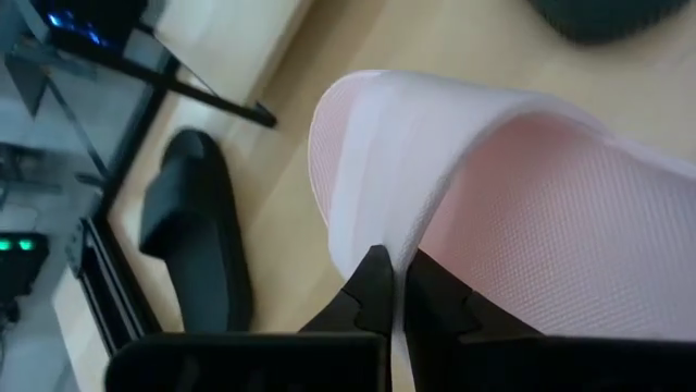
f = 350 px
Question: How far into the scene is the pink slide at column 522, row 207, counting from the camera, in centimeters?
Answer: Roughly 14.2 cm from the viewpoint.

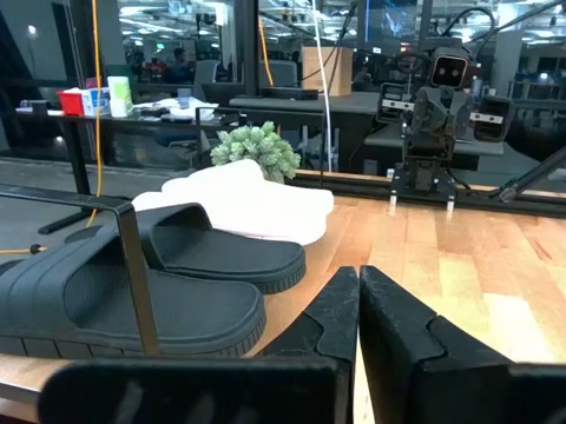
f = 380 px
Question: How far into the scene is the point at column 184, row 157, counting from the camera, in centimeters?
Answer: Roughly 356.7 cm from the viewpoint.

